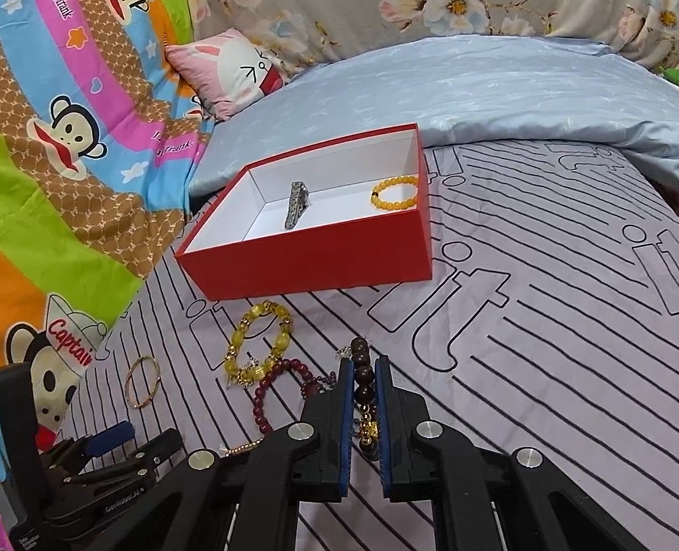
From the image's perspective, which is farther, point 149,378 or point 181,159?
point 181,159

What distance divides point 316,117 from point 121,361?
1.670 ft

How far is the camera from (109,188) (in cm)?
48.2

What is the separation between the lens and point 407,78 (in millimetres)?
627

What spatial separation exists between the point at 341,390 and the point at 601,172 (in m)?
0.379

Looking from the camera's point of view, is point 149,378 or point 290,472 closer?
point 290,472

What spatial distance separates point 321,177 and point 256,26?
1.005 metres

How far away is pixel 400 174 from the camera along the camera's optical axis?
373mm

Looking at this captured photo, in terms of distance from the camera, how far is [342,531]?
139 millimetres

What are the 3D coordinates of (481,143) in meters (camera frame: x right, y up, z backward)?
(0.187, 0.181, -0.378)

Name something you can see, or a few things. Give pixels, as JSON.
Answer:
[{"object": "gold charm", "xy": [369, 431]}, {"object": "small orange bead bracelet", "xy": [396, 191]}, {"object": "silver link band", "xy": [297, 204]}]

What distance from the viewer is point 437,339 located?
0.208m

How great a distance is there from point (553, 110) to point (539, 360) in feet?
1.283

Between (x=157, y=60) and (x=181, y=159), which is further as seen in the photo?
(x=157, y=60)

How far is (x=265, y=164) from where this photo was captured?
0.398 m

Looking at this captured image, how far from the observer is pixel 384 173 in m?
0.375

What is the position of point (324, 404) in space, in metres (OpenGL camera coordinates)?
(-0.005, -0.039, -0.091)

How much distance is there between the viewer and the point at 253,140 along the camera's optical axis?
0.577 meters
